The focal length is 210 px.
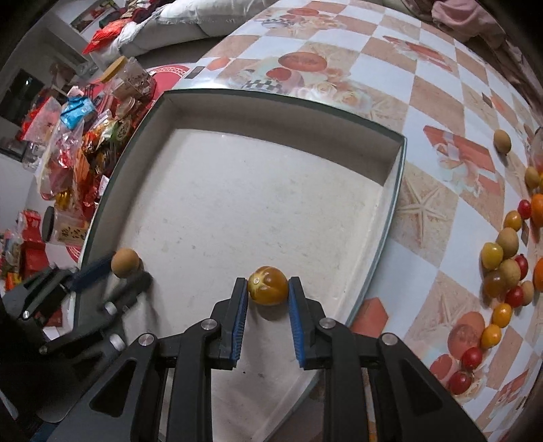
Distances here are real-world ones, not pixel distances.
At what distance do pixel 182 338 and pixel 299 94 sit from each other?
0.643 feet

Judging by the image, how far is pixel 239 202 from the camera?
146 millimetres

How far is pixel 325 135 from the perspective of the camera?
5.34 inches

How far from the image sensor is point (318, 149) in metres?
0.141

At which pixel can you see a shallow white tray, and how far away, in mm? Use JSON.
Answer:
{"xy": [278, 112], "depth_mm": 137}

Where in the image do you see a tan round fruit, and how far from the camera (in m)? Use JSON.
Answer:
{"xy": [125, 262], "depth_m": 0.139}

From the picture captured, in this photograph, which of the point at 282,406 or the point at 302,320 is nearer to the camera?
the point at 302,320

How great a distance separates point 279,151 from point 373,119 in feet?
0.281

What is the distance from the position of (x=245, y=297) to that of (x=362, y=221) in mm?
87

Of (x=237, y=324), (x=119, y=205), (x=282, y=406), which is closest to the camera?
(x=237, y=324)

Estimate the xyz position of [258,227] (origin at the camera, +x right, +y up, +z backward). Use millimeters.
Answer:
(-5, 3, -140)

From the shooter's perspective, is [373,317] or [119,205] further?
[119,205]

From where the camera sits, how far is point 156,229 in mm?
159

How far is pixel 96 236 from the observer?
0.142 m

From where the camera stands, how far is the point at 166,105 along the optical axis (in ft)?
0.499

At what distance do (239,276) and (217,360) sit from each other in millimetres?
75

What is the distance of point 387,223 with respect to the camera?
9.4cm

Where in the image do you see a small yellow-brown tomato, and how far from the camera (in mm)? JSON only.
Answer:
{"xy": [267, 285], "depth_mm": 112}

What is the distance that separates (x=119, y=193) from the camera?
0.152 meters

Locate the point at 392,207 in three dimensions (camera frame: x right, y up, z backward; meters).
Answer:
(0.065, 0.013, -0.093)
